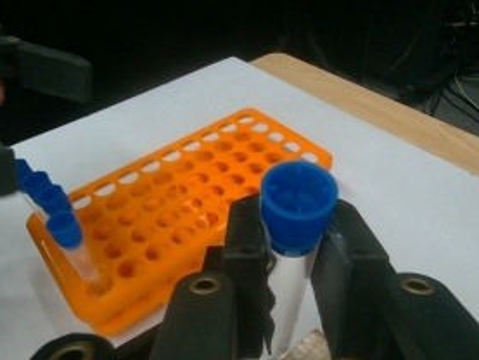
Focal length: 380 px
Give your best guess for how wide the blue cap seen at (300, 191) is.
Edge to edge, the blue cap seen at (300, 191) spans 1.2 cm.

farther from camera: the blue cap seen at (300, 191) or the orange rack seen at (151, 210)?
Comparing the orange rack seen at (151, 210) and the blue cap seen at (300, 191), the more distant object is the orange rack.

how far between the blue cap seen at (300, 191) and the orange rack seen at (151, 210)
A straight line from the blue cap seen at (300, 191) to the orange rack seen at (151, 210) would be 25.8 cm long.

